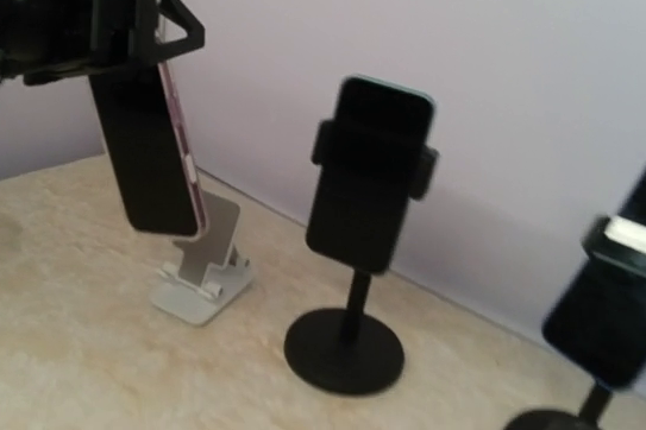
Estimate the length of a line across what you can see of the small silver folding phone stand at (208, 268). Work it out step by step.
Real size ≈ 12.2 cm
Opposite edges: (182, 320), (240, 209)
Size in pixels = √((240 − 182)² + (320 − 209)²) = 125 px
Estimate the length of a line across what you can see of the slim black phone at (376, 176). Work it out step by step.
Real size ≈ 6.5 cm
Opposite edges: (326, 162), (411, 187)
Size in pixels = √((411 − 326)² + (187 − 162)²) = 89 px
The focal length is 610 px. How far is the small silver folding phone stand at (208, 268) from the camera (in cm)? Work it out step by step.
Distance = focal length × real size ÷ size in pixels = 610 × 12.2 ÷ 125 = 59.5 cm
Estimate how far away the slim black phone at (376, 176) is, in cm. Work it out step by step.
Distance = focal length × real size ÷ size in pixels = 610 × 6.5 ÷ 89 = 44.6 cm
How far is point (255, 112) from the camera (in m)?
0.83
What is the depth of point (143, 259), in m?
0.66
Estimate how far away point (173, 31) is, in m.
0.92
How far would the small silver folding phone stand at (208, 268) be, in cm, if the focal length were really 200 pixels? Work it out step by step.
Distance = focal length × real size ÷ size in pixels = 200 × 12.2 ÷ 125 = 19.5 cm
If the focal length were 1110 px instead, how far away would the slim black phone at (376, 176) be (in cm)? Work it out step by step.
Distance = focal length × real size ÷ size in pixels = 1110 × 6.5 ÷ 89 = 81.1 cm
